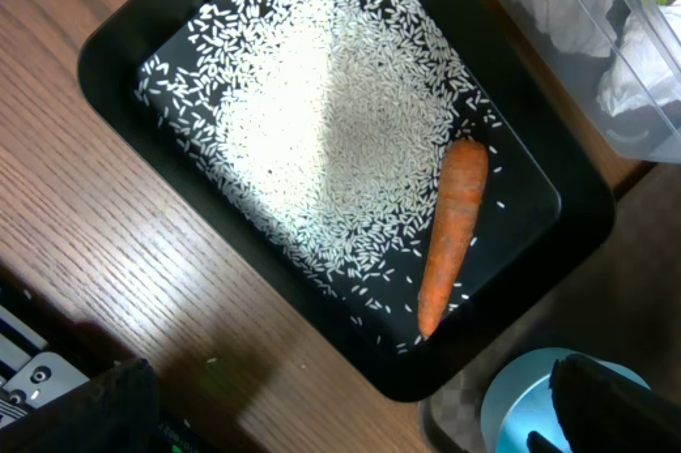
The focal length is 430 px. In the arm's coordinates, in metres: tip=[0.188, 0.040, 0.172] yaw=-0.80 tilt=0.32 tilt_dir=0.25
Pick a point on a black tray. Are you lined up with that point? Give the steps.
Black tray: at (539, 242)
Spot straight below the gripper: (303, 232)
Error right in the picture ≈ 0.163 m
Error up in the picture ≈ -0.010 m
Picture right, in the arm's axes = (cos(yaw), sin(yaw)) = (cos(-0.80), sin(-0.80)) = (0.697, -0.717)
Picture up, in the arm's axes = (-sin(yaw), cos(yaw)) = (0.717, 0.697)
Move = error right · picture right + error up · picture up = 0.163 · (0.697, -0.717) + (-0.010) · (0.717, 0.697) = (0.106, -0.124) m
New position = tip + move = (0.188, 0.040) + (0.106, -0.124) = (0.294, -0.084) m
Length of the move = √(0.106² + (-0.124)²) = 0.163 m
Lined up (within 0.02 m)? 0.163 ≥ 0.02, so no
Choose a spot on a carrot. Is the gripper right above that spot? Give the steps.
Carrot: at (463, 176)
Spot straight below the gripper: (303, 232)
Error right in the picture ≈ 0.093 m
Error up in the picture ≈ 0.037 m
Picture right, in the arm's axes = (cos(yaw), sin(yaw)) = (cos(-0.80), sin(-0.80)) = (0.697, -0.717)
Picture up, in the arm's axes = (-sin(yaw), cos(yaw)) = (0.717, 0.697)
Move = error right · picture right + error up · picture up = 0.093 · (0.697, -0.717) + 0.037 · (0.717, 0.697) = (0.091, -0.041) m
New position = tip + move = (0.188, 0.040) + (0.091, -0.041) = (0.279, -0.001) m
Length of the move = √(0.091² + (-0.041)²) = 0.100 m
Lined up (within 0.02 m)? 0.100 ≥ 0.02, so no
